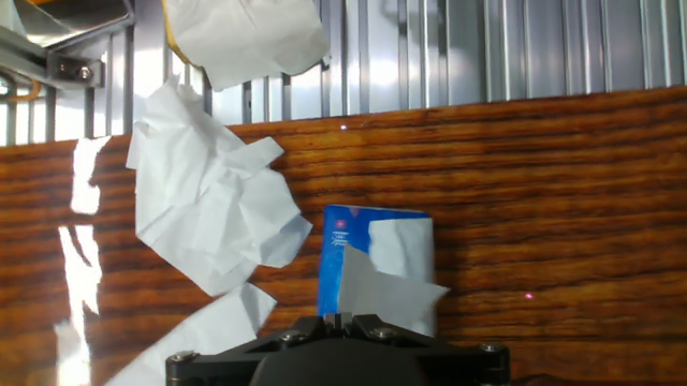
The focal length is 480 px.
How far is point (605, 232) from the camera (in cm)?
47.1
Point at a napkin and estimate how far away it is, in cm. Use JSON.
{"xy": [220, 223], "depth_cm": 44.2}
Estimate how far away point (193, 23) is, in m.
0.433
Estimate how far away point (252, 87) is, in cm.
48.8
